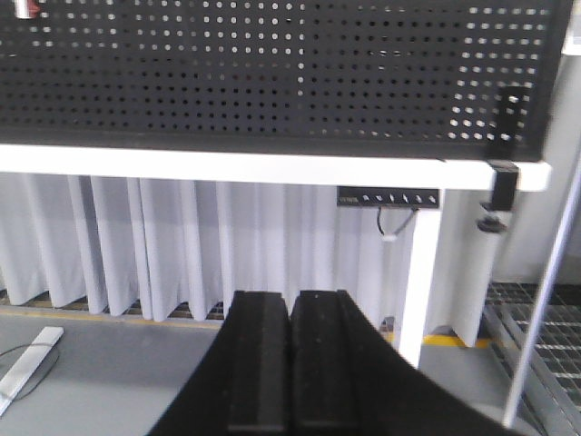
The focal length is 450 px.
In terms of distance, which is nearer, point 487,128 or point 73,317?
point 487,128

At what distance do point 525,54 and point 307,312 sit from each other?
1.762ft

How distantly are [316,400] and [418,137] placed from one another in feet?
1.76

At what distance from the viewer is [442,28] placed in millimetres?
518

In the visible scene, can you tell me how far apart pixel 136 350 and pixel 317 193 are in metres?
0.76

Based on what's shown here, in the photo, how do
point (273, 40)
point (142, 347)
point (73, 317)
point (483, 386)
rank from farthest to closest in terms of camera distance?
point (73, 317)
point (142, 347)
point (483, 386)
point (273, 40)

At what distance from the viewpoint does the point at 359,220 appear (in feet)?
4.57

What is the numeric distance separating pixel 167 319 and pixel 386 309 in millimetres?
750

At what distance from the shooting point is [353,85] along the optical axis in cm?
54.8

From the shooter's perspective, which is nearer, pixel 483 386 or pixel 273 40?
pixel 273 40

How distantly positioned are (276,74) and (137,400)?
1087 millimetres

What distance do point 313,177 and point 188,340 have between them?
3.594ft

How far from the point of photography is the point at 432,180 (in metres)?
0.56

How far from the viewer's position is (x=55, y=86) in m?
0.57

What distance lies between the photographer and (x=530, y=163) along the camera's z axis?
57.3 centimetres

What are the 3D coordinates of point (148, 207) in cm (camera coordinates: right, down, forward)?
(-42.7, 1.0, 136.3)

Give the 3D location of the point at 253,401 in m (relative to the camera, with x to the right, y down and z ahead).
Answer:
(-0.006, 0.032, 0.075)

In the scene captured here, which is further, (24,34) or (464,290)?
(464,290)

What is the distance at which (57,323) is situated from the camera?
1548mm

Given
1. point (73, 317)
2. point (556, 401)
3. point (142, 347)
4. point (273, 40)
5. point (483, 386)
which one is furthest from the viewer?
point (73, 317)

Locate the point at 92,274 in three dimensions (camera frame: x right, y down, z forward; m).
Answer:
(-0.647, 0.231, 1.484)

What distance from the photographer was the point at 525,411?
4.095 ft

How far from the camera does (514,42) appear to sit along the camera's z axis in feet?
1.71
